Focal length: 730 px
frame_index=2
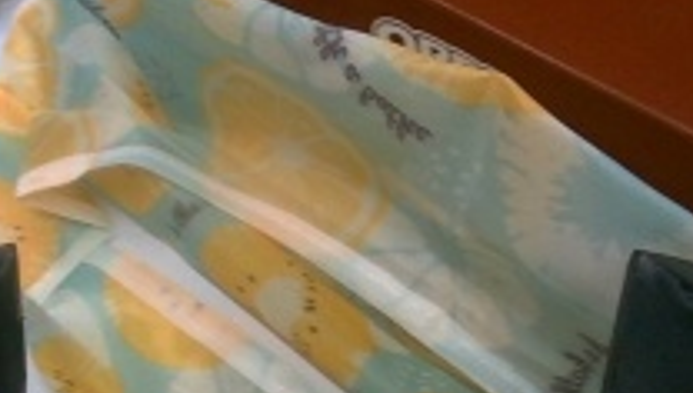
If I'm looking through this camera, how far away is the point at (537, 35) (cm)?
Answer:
16.5
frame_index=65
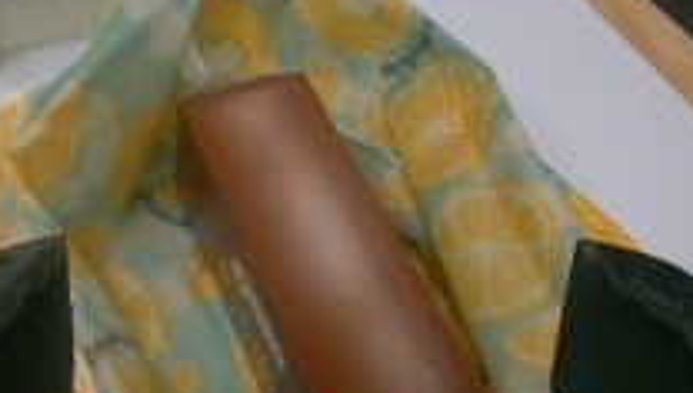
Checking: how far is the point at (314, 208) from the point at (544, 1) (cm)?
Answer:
26.4
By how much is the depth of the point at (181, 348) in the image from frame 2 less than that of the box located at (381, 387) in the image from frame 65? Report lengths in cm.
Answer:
4.8
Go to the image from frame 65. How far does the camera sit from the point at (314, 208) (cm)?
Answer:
23.3
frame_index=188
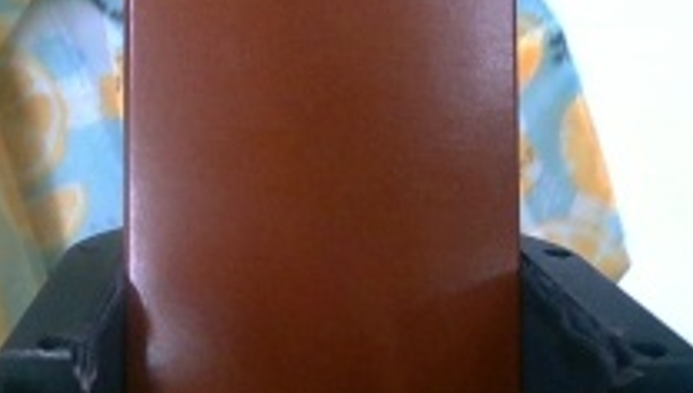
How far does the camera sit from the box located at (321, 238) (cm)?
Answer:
8.9
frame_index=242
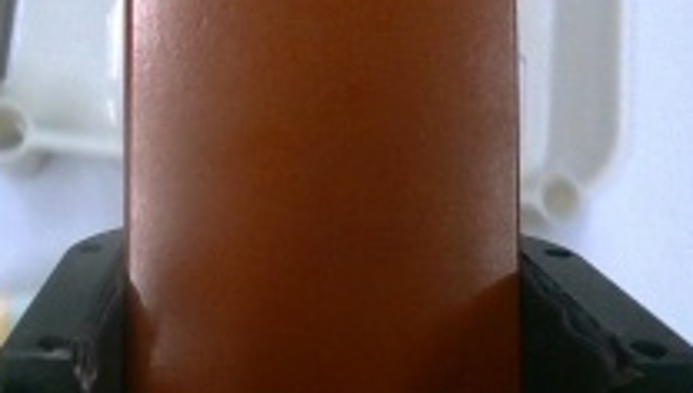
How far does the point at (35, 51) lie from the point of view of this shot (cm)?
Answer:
21.7
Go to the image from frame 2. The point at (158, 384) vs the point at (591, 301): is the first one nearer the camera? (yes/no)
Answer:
no
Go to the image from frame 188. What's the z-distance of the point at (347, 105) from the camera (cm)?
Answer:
9.2
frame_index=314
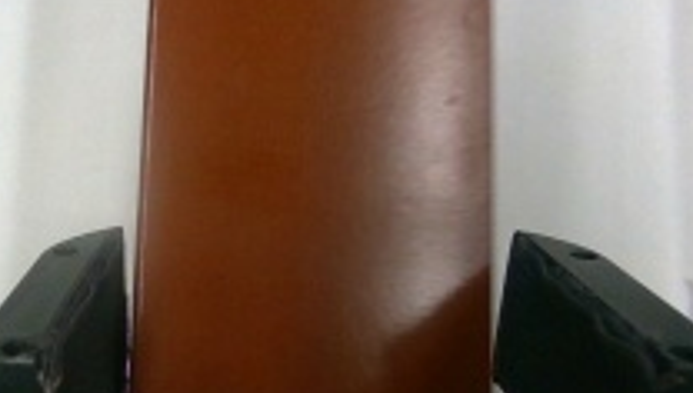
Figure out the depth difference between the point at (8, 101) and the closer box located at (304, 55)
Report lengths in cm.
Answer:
5.2
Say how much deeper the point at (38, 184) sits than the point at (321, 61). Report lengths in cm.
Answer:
5.0
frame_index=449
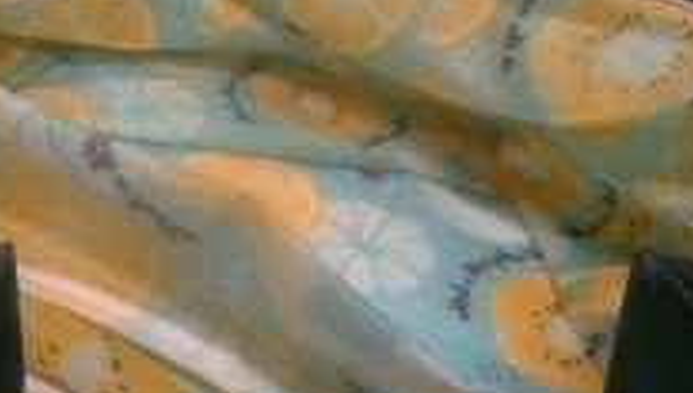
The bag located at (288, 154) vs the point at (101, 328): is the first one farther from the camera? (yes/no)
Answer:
yes
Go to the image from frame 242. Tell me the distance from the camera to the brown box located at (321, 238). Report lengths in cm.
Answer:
8.8
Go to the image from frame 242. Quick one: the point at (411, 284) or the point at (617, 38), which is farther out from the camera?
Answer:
point at (617, 38)
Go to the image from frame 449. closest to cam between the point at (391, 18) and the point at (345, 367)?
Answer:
point at (345, 367)
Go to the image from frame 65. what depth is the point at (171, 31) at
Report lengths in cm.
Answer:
23.0
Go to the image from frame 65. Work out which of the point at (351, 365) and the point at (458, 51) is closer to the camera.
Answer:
point at (351, 365)
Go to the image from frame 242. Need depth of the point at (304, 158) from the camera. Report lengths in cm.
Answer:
8.9
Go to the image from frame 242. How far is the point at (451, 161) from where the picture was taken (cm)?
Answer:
9.2
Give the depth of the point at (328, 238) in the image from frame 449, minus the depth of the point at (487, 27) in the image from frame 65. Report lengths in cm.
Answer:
-18.7
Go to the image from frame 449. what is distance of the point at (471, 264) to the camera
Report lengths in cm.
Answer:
22.9
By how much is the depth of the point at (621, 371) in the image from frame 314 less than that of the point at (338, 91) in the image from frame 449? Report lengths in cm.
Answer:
18.9
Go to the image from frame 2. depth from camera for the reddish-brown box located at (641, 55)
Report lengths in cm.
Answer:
16.1
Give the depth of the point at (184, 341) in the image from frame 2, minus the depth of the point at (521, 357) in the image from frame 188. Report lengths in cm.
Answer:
6.3
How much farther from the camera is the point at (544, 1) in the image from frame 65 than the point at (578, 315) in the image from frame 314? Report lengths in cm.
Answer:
35.6
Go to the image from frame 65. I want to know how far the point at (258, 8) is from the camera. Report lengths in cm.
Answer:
29.7
